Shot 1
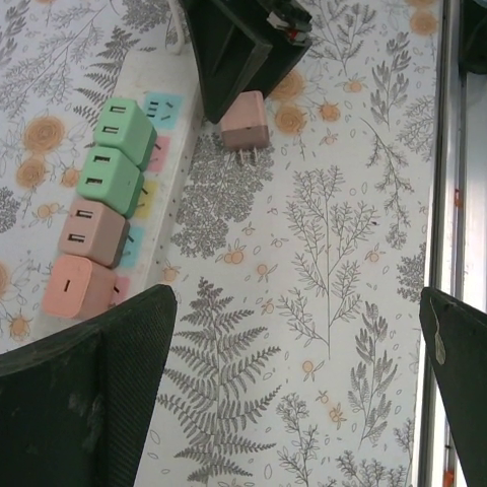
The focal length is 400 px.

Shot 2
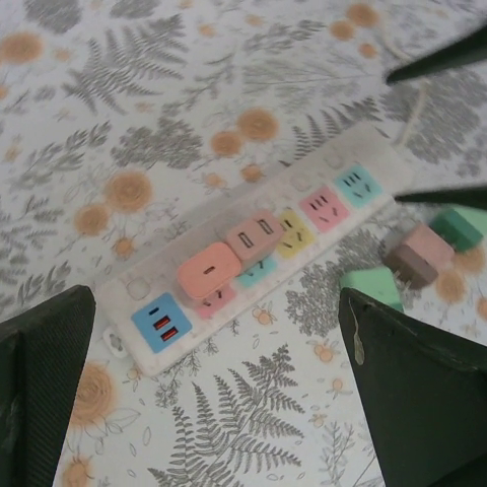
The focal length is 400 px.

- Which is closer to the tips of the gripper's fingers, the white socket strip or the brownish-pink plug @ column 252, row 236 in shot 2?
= brownish-pink plug
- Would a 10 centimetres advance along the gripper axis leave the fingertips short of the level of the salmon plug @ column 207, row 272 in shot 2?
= no
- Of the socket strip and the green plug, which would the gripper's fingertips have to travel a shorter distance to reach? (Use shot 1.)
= green plug
